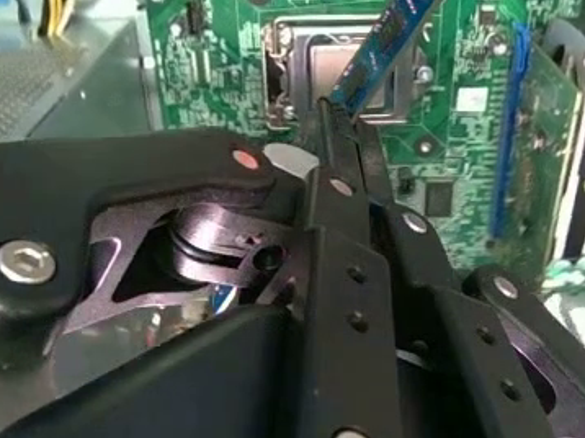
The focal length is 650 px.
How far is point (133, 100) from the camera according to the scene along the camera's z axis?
29.0 cm

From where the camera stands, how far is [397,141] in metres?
0.309

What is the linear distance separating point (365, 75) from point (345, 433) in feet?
0.405

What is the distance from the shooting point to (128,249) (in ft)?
0.329

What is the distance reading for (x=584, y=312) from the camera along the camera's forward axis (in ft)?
1.115

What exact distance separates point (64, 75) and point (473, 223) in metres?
0.208

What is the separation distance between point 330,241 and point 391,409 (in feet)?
0.103

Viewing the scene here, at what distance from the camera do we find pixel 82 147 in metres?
0.095

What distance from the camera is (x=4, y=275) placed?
0.069m

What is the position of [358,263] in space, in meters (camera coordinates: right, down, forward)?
(0.010, 0.007, 0.097)

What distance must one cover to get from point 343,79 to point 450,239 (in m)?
0.179

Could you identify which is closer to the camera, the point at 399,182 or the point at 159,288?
the point at 159,288

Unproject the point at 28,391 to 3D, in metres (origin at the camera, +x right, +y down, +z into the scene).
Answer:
(-0.029, 0.019, 0.071)

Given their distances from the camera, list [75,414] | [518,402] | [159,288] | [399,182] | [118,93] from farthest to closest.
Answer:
1. [399,182]
2. [118,93]
3. [159,288]
4. [518,402]
5. [75,414]

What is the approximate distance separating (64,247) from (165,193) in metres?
0.024

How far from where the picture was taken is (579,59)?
224 mm

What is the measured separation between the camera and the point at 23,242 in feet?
0.243

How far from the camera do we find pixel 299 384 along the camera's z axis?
0.235 feet

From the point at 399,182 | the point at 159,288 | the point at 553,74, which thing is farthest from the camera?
the point at 399,182

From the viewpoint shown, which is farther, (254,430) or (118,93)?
(118,93)

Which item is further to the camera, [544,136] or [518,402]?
[544,136]

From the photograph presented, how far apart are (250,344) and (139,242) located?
0.098 ft

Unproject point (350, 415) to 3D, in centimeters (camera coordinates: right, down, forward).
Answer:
(0.6, 2.1, 6.9)
